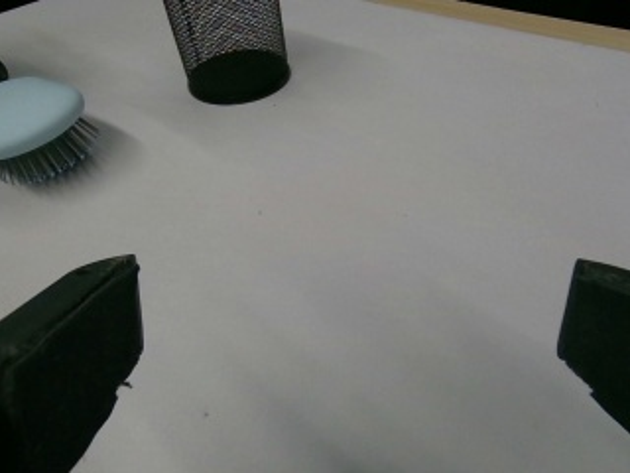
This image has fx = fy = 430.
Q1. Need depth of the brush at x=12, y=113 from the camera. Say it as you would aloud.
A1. ten inches

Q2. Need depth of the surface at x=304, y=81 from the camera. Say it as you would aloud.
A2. thirteen inches

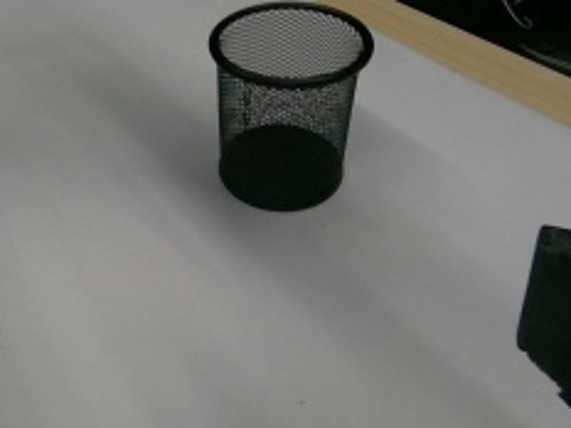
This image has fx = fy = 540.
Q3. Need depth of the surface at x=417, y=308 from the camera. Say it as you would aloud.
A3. twelve inches

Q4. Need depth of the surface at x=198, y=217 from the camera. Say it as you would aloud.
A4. thirteen inches

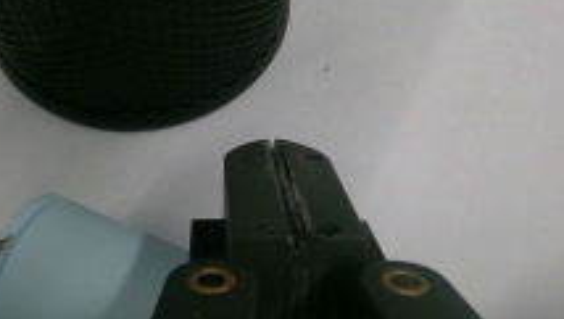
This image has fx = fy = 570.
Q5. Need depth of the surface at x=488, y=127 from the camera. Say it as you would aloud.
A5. six inches

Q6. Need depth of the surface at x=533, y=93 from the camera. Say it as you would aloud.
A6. six inches

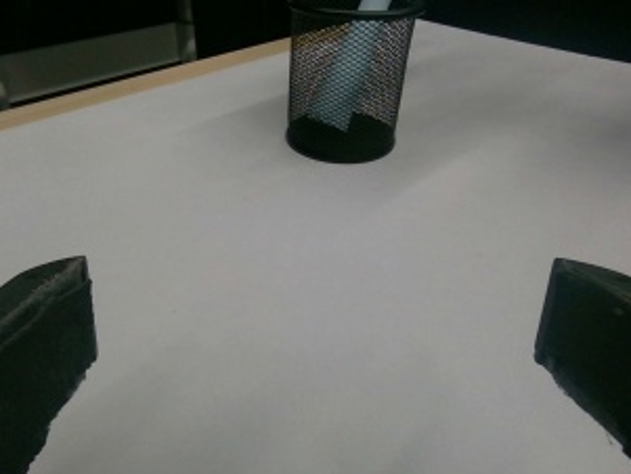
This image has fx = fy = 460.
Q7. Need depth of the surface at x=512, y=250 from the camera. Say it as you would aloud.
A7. ten inches

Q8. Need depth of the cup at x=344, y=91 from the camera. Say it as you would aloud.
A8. twelve inches

